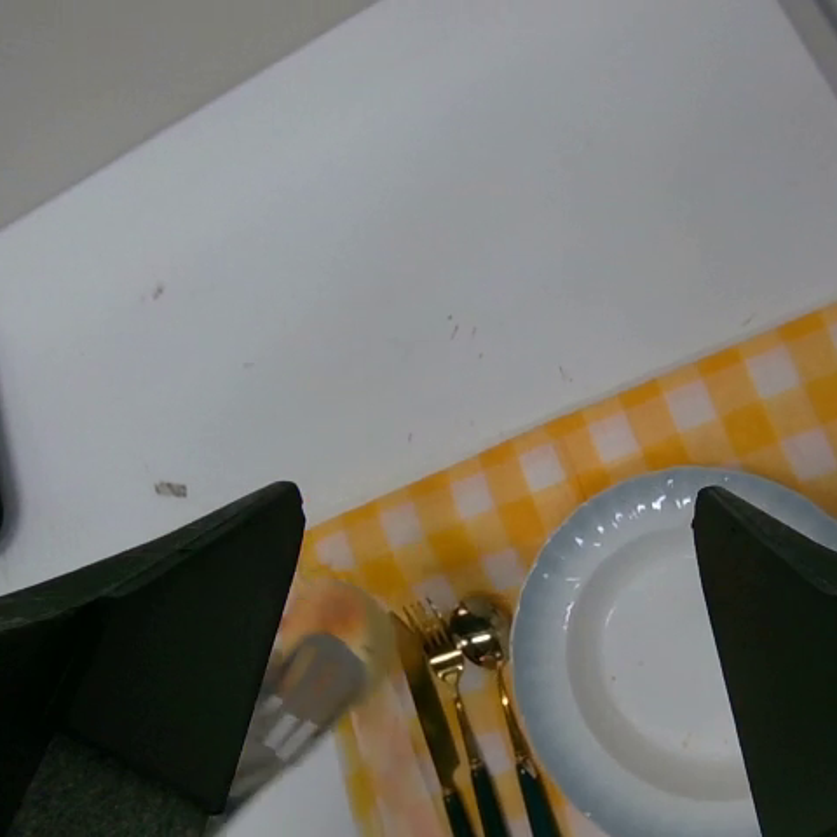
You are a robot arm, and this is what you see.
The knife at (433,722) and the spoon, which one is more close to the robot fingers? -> The closer one is the spoon.
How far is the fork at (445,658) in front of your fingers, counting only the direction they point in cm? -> Looks like 7.9 centimetres.
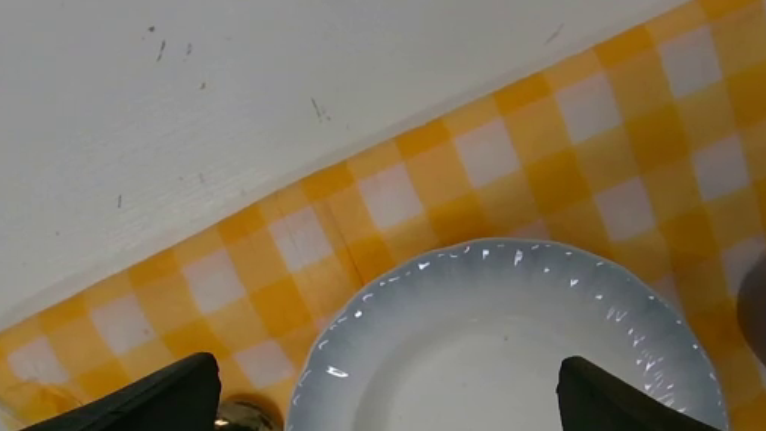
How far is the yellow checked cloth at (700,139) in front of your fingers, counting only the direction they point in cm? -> Looks like 15.6 centimetres.
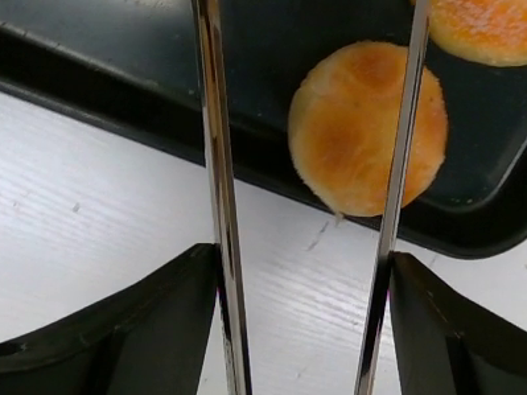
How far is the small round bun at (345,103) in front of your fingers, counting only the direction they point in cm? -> Looks like 6.5 centimetres.
